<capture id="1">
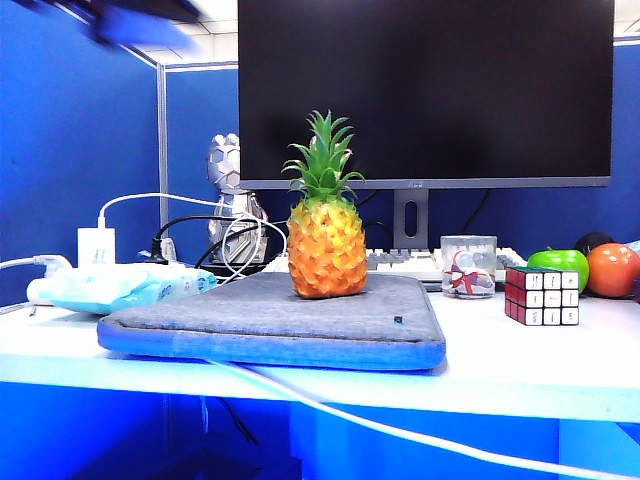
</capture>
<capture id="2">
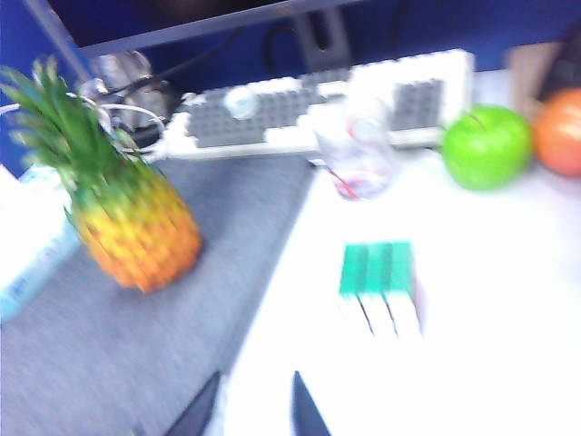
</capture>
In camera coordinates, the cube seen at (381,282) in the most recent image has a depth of three hundred eight millimetres.
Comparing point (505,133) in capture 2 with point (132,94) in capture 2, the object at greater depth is point (132,94) in capture 2.
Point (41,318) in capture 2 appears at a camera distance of four hundred fifty millimetres.
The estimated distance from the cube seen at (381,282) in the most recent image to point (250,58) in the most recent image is four hundred eighty-seven millimetres.
